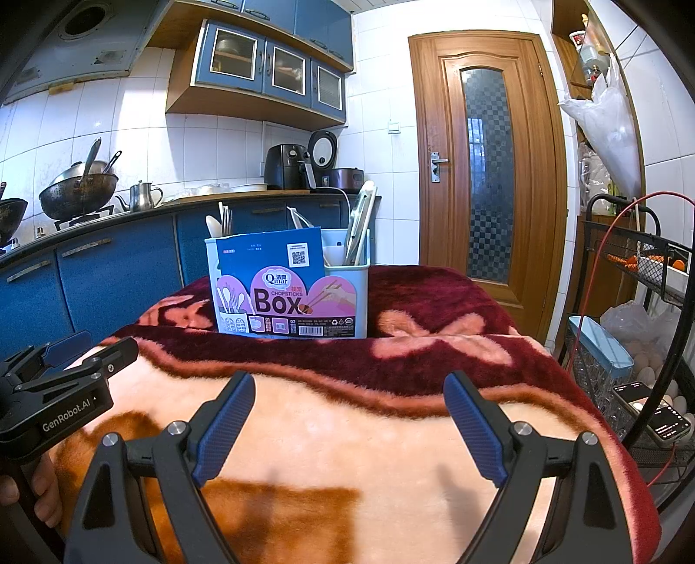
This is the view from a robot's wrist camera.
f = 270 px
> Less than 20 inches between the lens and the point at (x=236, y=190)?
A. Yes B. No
B
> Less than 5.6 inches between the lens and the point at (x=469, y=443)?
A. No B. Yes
B
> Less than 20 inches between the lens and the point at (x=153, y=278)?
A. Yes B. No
B
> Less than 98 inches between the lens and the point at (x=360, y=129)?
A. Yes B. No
A
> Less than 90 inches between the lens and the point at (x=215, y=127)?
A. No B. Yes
B
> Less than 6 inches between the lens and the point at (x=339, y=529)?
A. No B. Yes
B
